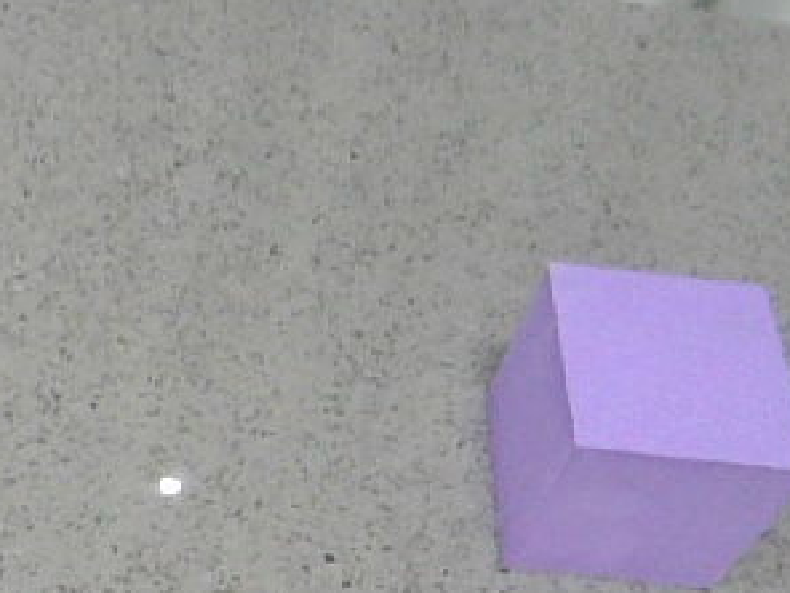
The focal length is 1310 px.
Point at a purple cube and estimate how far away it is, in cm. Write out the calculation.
Pixel: (644, 410)
Opposite edges: (636, 577), (667, 277)
Span in the image = √((667 - 636)² + (577 - 277)²) = 302 px
Actual span ≈ 8.2 cm
Distance = focal length · actual span / span in the image = 1310 · 8.2 / 302 = 35.6 cm
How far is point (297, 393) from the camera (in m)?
0.392
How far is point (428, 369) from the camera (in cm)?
40.3
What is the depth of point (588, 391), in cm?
32.7
